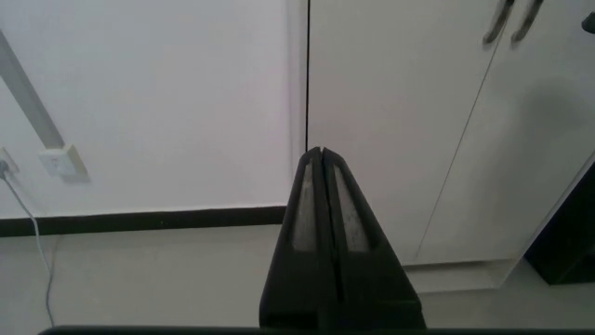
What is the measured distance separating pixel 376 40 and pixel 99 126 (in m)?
0.475

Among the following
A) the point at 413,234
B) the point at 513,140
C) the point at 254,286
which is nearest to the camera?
the point at 513,140

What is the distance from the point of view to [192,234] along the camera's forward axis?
65.3 cm

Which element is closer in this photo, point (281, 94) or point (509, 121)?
point (509, 121)

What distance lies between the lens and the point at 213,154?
0.564 metres

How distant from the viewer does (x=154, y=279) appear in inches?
22.69

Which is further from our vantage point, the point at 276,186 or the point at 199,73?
the point at 276,186

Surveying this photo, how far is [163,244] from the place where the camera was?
2.071ft

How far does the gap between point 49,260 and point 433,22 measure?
30.15 inches

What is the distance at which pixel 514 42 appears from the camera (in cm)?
29.0

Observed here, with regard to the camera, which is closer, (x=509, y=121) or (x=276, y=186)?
(x=509, y=121)

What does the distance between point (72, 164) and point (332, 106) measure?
0.492 m

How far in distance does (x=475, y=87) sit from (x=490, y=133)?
2.67 inches

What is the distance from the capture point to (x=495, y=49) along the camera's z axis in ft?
0.961

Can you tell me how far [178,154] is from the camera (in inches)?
21.98

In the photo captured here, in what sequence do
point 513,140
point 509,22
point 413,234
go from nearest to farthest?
point 509,22
point 513,140
point 413,234

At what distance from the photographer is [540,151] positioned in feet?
1.218

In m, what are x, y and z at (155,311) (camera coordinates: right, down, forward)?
(-0.248, 0.250, 0.535)

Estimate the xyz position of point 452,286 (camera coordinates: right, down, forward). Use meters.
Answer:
(0.311, 0.227, 0.589)

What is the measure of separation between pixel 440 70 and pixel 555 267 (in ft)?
1.757

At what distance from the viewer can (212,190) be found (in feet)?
2.004

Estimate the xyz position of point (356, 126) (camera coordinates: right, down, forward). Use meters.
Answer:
(0.067, -0.049, 0.328)

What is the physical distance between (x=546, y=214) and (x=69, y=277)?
2.724ft
